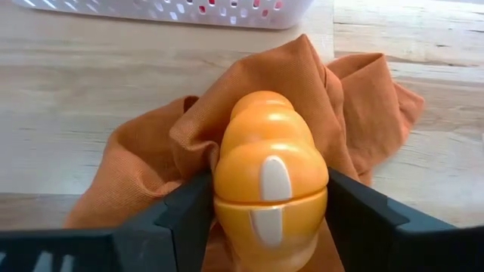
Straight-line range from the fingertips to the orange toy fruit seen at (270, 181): 3.2 centimeters.
